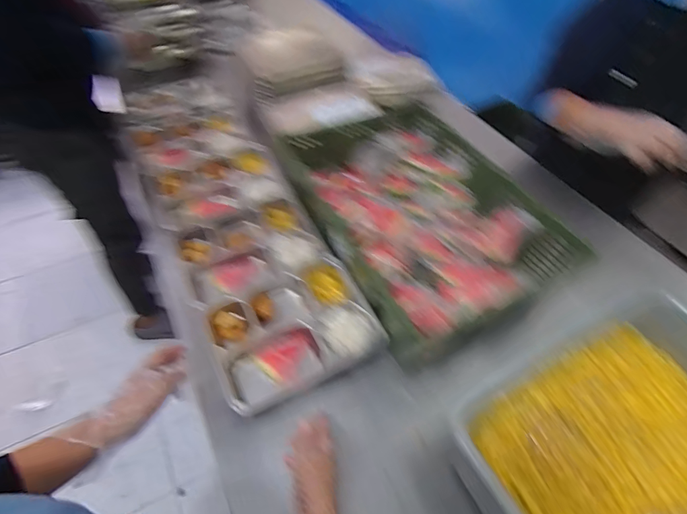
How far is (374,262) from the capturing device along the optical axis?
0.785 metres

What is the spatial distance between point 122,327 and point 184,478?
0.626m

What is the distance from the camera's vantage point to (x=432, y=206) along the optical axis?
0.900m

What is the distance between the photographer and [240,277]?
31.80 inches

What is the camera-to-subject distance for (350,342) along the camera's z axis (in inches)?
27.48

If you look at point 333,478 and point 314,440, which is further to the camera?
point 314,440

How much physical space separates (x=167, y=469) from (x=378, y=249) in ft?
3.674

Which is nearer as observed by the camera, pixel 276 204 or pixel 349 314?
pixel 349 314

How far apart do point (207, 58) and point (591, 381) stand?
4.948 feet

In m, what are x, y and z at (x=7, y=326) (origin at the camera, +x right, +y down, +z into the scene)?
(-1.415, 0.294, 1.663)

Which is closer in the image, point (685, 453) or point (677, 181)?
point (685, 453)

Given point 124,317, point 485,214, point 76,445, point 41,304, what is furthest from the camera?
point 41,304

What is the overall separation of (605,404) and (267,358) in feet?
1.747

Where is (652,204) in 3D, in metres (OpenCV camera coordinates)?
(1.298, -0.222, 1.658)

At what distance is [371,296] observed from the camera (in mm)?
713

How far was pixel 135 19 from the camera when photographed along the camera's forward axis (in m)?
1.173

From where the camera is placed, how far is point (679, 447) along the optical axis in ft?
1.763

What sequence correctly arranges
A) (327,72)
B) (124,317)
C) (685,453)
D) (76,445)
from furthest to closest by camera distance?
1. (124,317)
2. (327,72)
3. (685,453)
4. (76,445)

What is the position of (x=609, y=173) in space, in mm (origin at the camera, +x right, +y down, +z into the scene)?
(991, -313, 1472)

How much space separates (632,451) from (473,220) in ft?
1.599

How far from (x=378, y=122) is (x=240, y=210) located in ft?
1.295

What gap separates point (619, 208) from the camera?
173.0 centimetres

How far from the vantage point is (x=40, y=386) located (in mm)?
1499
